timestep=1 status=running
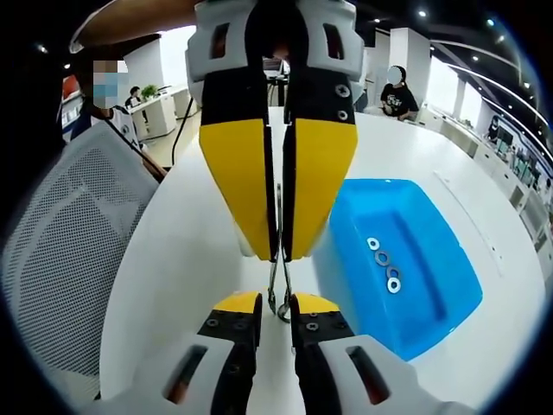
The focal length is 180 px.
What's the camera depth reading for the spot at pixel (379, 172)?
around 28.7 cm
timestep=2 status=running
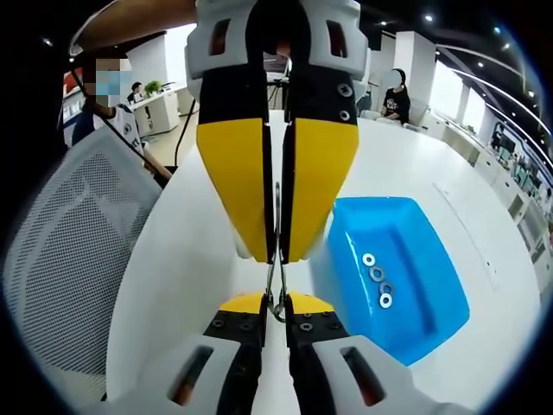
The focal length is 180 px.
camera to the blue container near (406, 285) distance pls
around 15.7 cm
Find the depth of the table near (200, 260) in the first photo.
around 16.6 cm
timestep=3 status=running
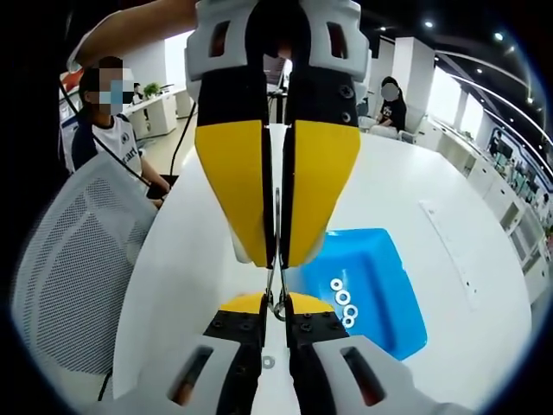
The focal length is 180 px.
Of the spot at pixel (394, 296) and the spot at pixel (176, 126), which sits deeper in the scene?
the spot at pixel (176, 126)
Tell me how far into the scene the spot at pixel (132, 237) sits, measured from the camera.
around 23.8 cm
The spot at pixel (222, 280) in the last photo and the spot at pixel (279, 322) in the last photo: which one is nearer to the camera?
the spot at pixel (279, 322) in the last photo
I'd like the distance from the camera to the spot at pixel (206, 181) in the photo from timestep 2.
around 28.6 cm
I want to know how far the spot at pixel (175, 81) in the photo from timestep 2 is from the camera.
around 308.3 cm
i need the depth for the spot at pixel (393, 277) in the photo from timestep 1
around 14.6 cm
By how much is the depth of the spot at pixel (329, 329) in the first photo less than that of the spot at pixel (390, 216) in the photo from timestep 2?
13.8 cm
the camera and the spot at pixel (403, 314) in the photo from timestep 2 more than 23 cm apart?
no
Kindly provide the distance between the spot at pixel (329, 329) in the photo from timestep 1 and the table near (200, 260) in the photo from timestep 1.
around 14.4 cm
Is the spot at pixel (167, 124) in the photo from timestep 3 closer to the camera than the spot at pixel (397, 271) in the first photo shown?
no
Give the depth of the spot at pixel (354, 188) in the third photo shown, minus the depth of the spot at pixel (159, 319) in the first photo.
25.1 cm
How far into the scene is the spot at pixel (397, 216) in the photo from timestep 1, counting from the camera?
around 20.2 cm
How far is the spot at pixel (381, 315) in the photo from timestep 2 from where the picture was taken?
around 13.7 cm
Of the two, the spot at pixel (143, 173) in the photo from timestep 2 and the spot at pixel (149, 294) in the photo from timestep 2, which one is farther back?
the spot at pixel (143, 173) in the photo from timestep 2
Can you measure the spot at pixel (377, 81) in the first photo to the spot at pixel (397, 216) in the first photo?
around 204.4 cm
